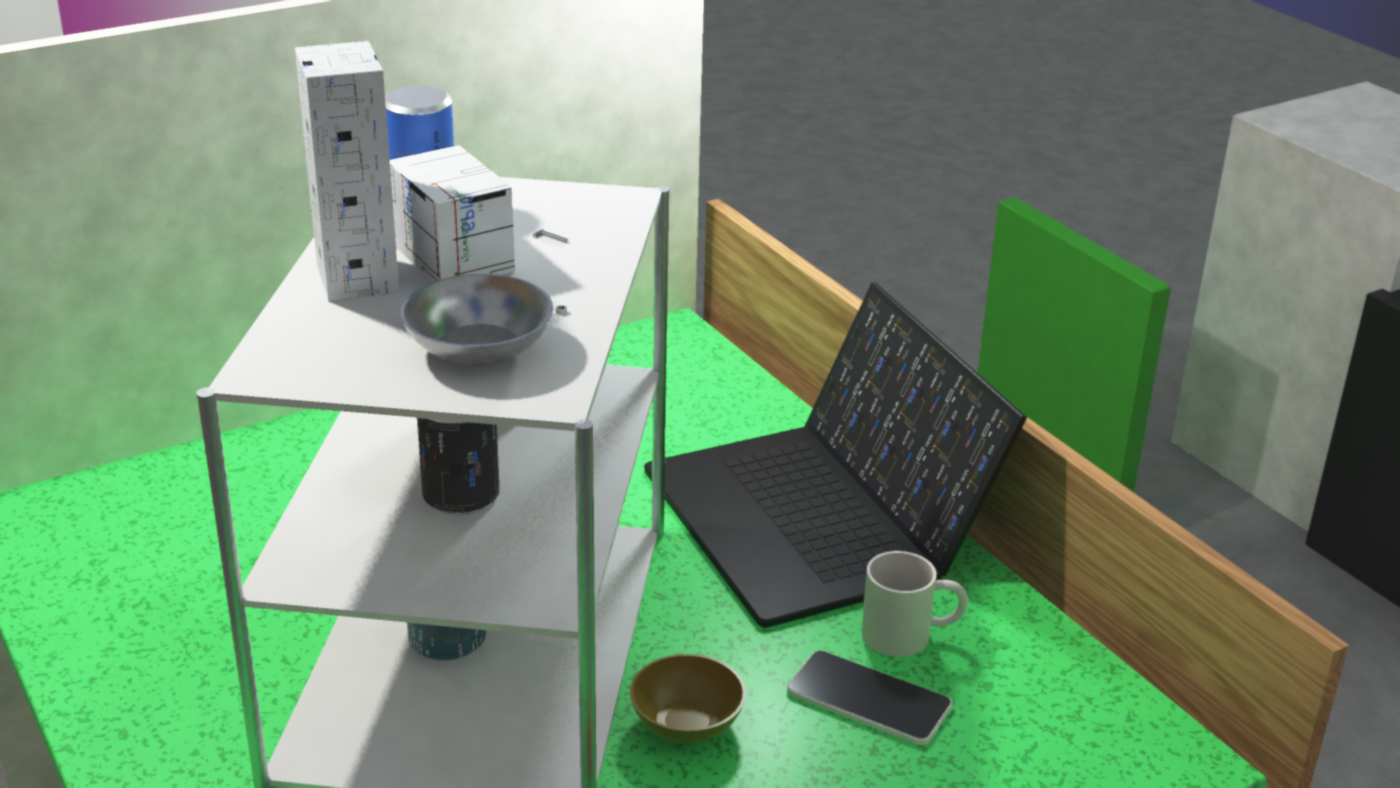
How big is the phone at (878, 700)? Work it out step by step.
Actual size ≈ 15.5 cm
Edges: (799, 670), (940, 723)
Apparent size = √((940 − 799)² + (723 − 670)²) = 151 px
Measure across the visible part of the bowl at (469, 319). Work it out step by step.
Actual size ≈ 12.6 cm
Edges: (402, 319), (550, 319)
Apparent size = 550 − 402 = 148 px
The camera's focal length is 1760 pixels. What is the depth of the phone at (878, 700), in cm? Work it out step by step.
Distance from the camera = focal length × actual size / apparent size = 1760 × 15.5 / 151 = 180.7 cm
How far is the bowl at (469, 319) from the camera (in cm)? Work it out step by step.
Distance from the camera = focal length × actual size / apparent size = 1760 × 12.6 / 148 = 149.8 cm
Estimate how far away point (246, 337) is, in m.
1.52
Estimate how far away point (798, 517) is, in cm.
204.2
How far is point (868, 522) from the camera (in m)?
2.04
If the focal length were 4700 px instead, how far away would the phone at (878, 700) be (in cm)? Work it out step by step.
Distance from the camera = focal length × actual size / apparent size = 4700 × 15.5 / 151 = 482.5 cm
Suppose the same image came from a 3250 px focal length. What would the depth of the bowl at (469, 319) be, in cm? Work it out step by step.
Distance from the camera = focal length × actual size / apparent size = 3250 × 12.6 / 148 = 276.7 cm
